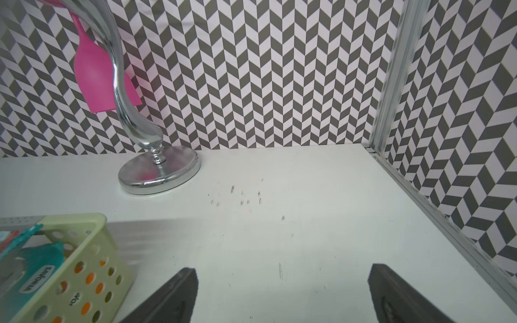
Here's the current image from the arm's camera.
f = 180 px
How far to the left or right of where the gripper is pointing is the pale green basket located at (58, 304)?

Left by 6.2 in

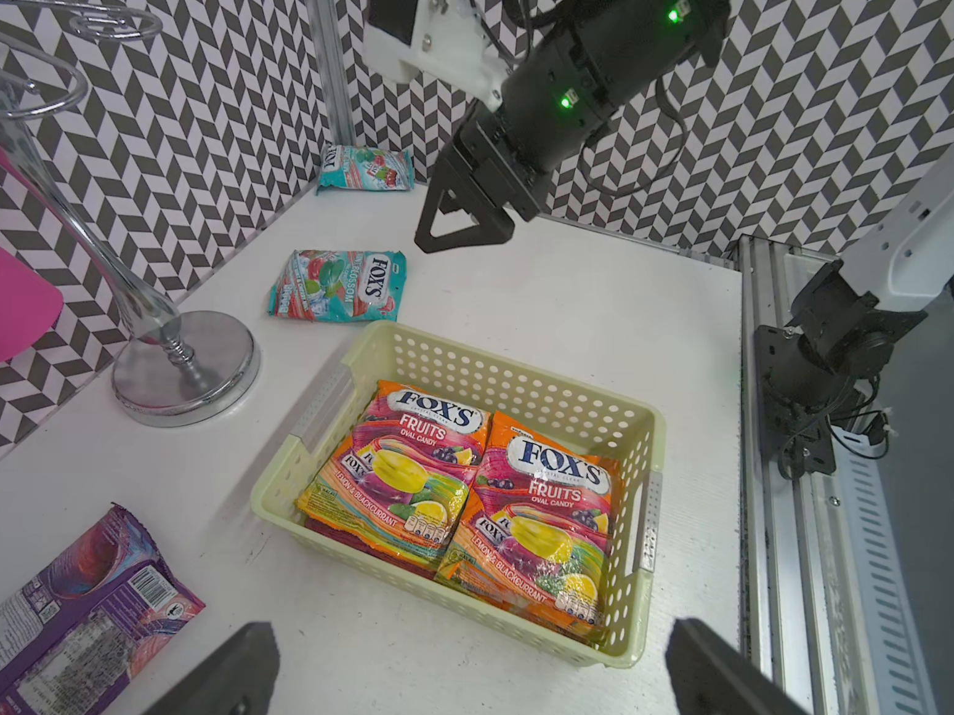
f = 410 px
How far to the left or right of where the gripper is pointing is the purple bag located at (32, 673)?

Left by 11.8 in

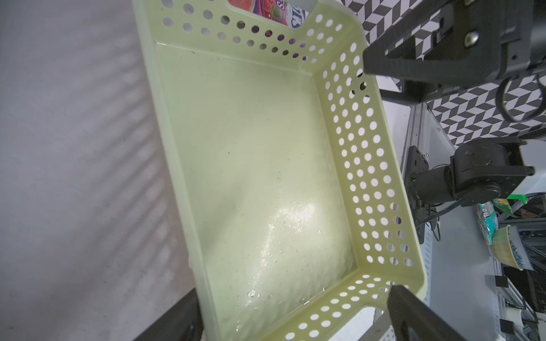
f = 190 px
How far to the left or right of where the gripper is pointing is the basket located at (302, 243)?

Right by 0.6 in

